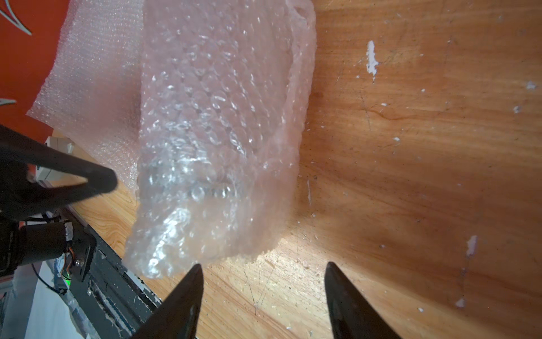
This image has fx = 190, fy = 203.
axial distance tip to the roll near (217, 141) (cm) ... 2.8
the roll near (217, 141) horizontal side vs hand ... left
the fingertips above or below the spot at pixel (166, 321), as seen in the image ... above
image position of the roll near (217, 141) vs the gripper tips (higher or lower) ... higher
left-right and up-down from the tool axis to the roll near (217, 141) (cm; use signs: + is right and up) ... [-2.5, 5.5]
